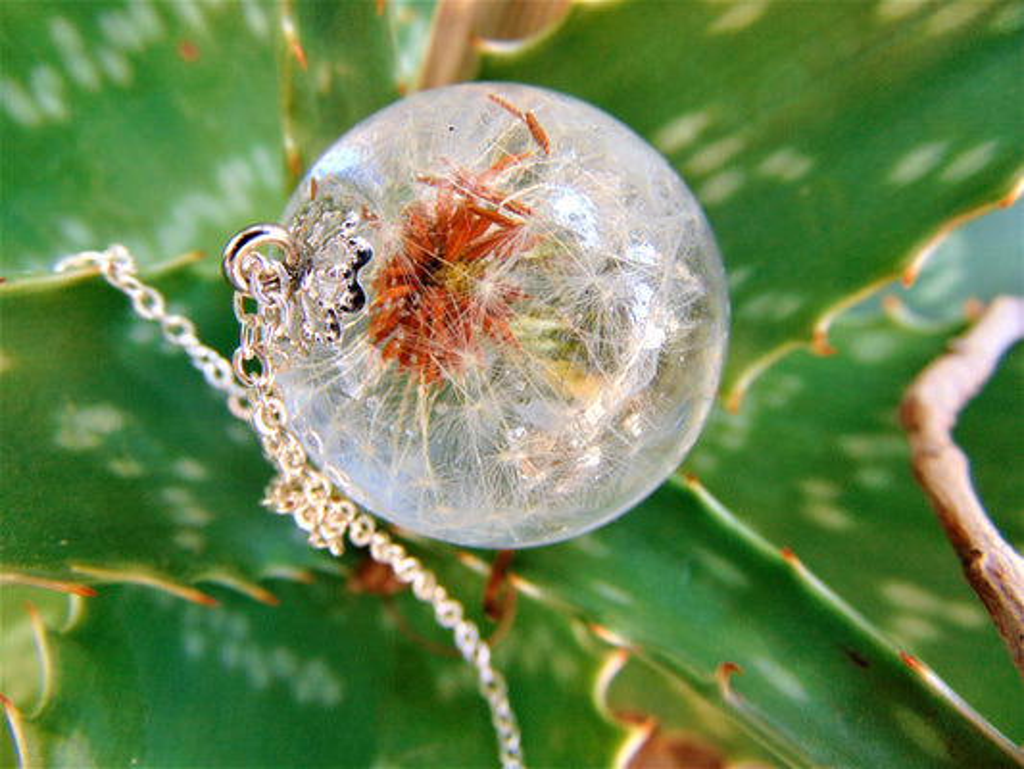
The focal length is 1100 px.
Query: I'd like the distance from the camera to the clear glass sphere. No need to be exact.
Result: 6 centimeters
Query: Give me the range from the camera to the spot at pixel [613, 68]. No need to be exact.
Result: 7 centimeters
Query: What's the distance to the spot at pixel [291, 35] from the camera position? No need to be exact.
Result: 6 centimeters
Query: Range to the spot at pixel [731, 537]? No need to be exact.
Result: 7 centimeters
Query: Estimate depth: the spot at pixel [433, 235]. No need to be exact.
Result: 6 centimeters
